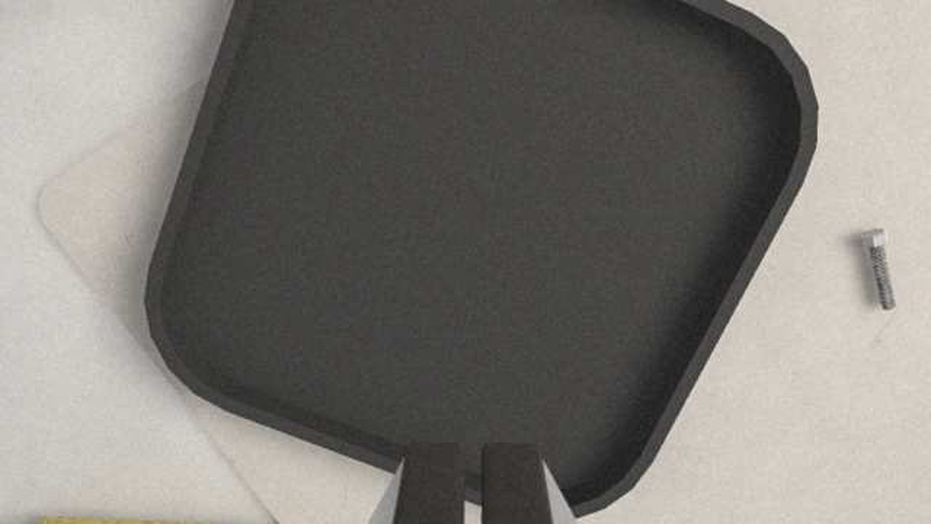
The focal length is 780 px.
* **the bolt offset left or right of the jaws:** right 14.8 cm
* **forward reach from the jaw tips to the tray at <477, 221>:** 16.6 cm
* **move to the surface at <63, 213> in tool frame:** left 15.1 cm / up 1.3 cm / forward 16.8 cm
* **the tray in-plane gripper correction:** right 0.1 cm / up 1.1 cm
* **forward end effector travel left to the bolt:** 16.4 cm
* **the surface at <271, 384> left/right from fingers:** left 7.8 cm
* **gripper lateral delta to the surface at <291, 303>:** left 6.9 cm
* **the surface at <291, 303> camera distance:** 29.3 cm
